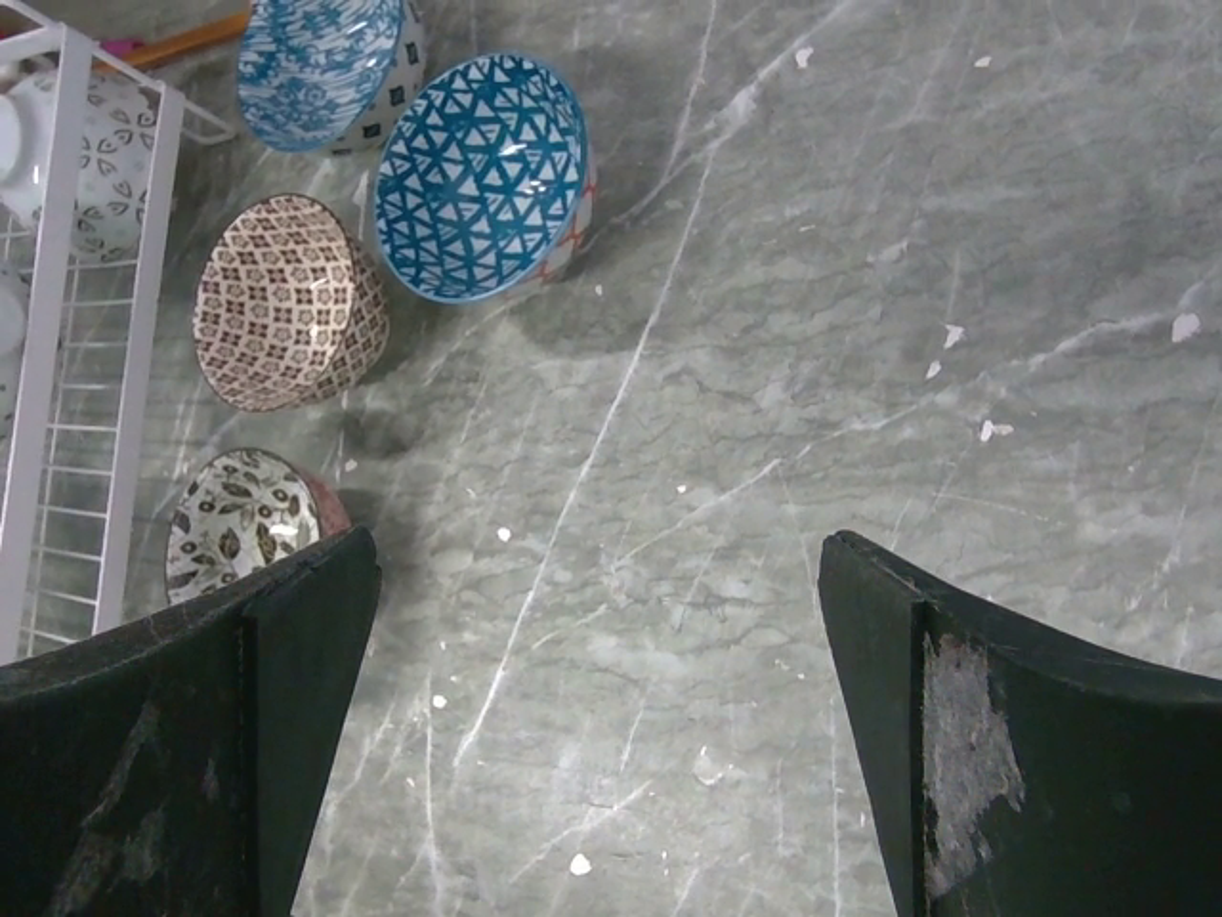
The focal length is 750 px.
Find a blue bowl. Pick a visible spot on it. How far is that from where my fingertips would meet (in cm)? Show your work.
Where the fingertips would meet: at (609, 538), depth ≈ 14.9 cm
Blue bowl: at (485, 161), depth ≈ 38.4 cm
Ahead = object depth − fingertip depth = 38.4 − 14.9 = 23.5 cm
Right of the fingertips ≈ -6.8 cm
Down from the fingertips ≈ -16.6 cm
Straight-line distance = √(ahead² + right² + down²) = √(23.5² + (-6.8)² + (-16.6)²) = 29.6 cm
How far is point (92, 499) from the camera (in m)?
0.52
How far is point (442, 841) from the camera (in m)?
0.38
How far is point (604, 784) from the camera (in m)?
0.34
